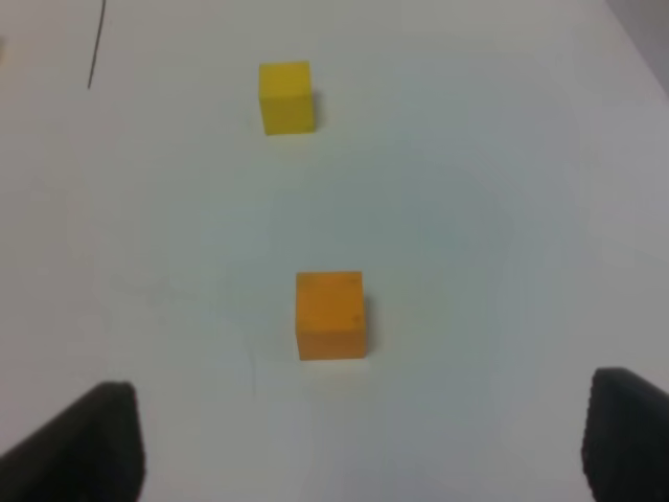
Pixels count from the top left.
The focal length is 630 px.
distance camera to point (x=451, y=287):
429 mm
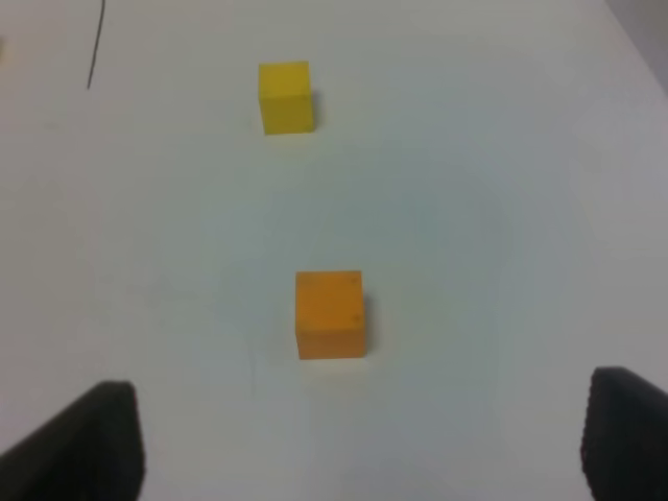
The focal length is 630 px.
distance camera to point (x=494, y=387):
384 mm
